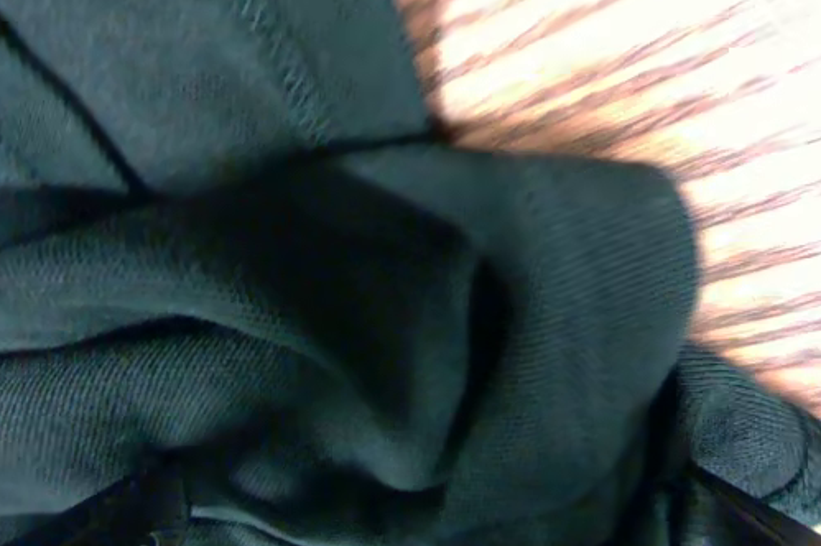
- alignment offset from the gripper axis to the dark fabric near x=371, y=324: Left by 1 cm, up by 3 cm
